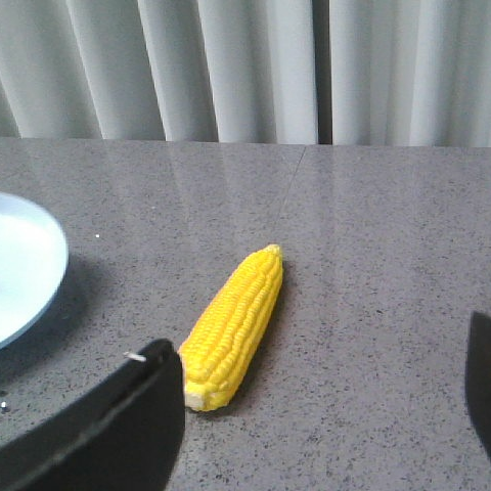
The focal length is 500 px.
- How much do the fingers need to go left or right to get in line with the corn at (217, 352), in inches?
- Roughly 2.9 in to the left for the corn at (217, 352).
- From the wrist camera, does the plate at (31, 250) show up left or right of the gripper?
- The plate at (31, 250)? left.
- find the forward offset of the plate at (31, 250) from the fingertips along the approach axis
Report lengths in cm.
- 32.0 cm.
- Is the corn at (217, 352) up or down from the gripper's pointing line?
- To aim directly at the corn at (217, 352), the end effector must shift, in its own frame, down.
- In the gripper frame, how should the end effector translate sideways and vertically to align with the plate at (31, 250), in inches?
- The alignment correction needed for the plate at (31, 250) in the gripper frame is 10.3 in to the left and 4.0 in down.
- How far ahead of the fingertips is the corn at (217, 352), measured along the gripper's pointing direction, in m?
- 0.194 m ahead.
